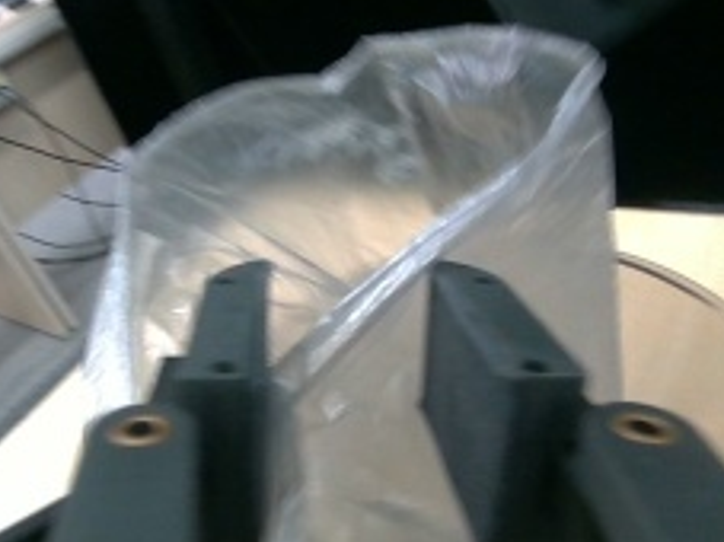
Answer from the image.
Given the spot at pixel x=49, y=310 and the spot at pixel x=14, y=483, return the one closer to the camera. Going with the spot at pixel x=14, y=483.
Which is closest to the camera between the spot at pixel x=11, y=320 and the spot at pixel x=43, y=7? That's the spot at pixel x=43, y=7.
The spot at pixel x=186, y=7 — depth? I'd estimate 4.8 ft.
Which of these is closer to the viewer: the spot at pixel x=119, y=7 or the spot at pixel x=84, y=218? the spot at pixel x=119, y=7
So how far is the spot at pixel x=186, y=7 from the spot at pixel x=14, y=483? About 4.1 ft.
